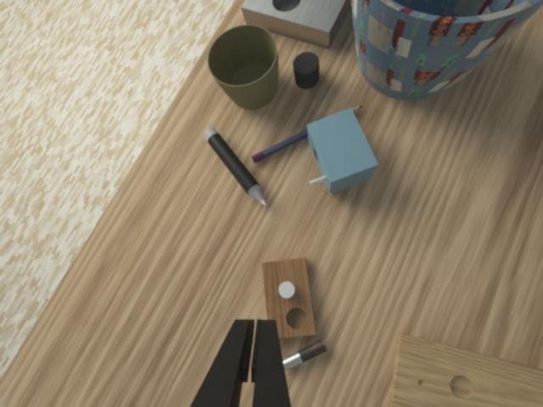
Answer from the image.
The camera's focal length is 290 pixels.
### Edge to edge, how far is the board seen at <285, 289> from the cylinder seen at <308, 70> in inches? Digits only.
7.7

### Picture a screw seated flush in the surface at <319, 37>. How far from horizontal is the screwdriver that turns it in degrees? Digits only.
0

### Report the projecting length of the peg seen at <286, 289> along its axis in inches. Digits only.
0.4

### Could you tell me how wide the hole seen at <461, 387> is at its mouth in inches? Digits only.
0.7

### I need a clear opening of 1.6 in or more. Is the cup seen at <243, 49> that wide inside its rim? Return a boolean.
true

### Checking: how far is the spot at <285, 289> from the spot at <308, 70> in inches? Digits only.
9.1

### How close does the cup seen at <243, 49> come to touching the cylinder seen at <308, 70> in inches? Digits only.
0.6

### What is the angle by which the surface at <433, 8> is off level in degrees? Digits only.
77

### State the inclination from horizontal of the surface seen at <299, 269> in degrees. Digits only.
0

